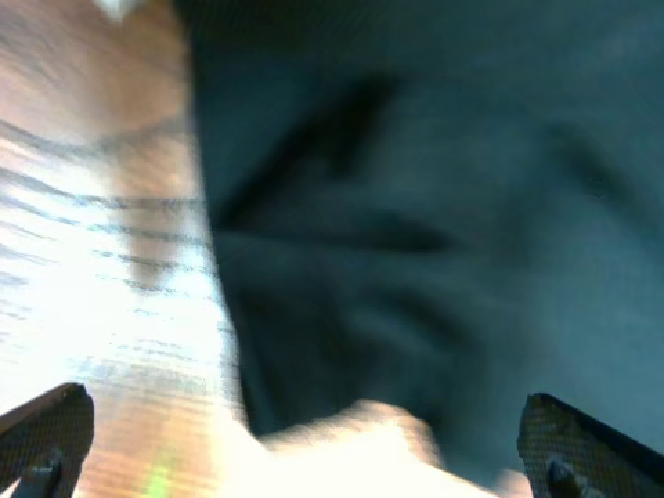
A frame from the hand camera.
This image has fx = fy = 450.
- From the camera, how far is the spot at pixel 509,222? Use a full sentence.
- The distance between the lens and the spot at pixel 509,222 is 11.8 centimetres.
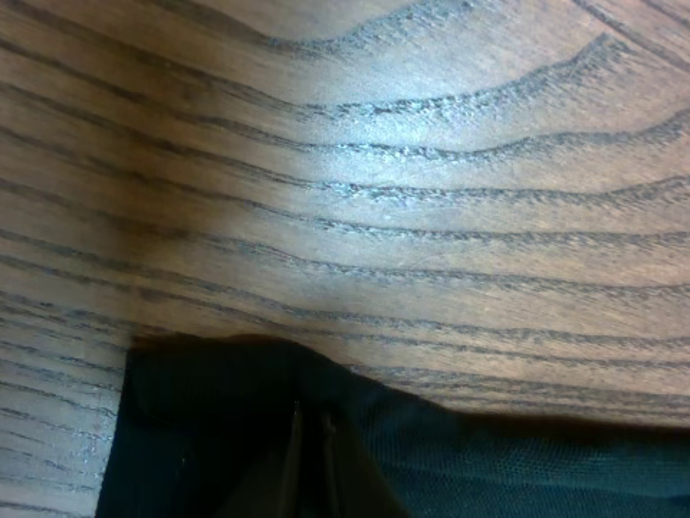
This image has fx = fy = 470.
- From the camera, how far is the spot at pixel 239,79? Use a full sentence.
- The distance between the lens and the spot at pixel 239,79 is 8.1 centimetres.
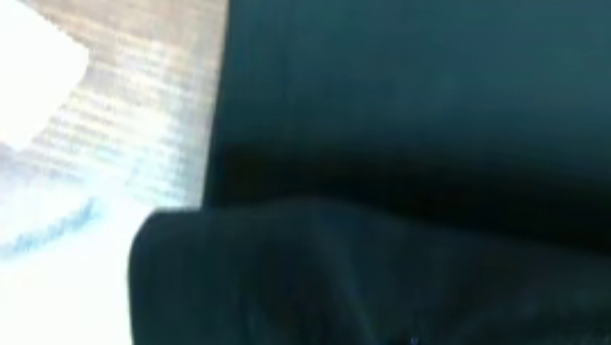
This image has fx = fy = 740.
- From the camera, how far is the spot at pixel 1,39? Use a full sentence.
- The distance between the lens and the spot at pixel 1,39 is 18.2 centimetres.
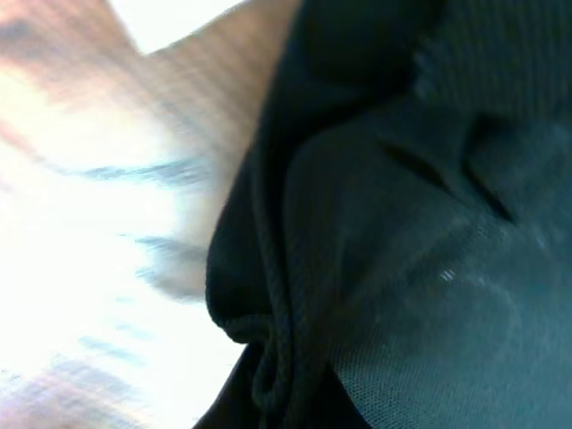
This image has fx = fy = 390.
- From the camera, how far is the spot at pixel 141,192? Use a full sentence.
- The distance between the lens and the spot at pixel 141,192 is 8.4 centimetres.
